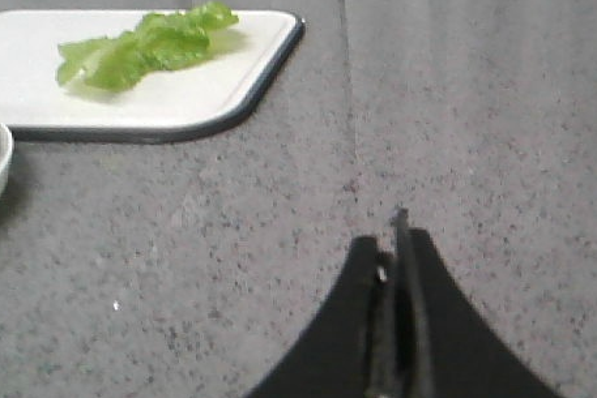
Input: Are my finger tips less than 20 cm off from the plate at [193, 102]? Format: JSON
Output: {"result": false}
